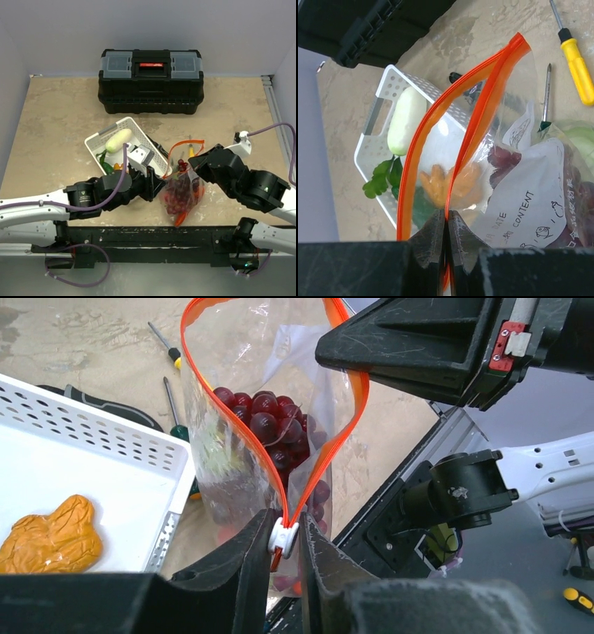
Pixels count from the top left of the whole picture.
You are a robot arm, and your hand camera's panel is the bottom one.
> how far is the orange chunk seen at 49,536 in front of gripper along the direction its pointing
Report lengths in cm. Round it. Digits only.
5
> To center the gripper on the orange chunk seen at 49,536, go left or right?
left
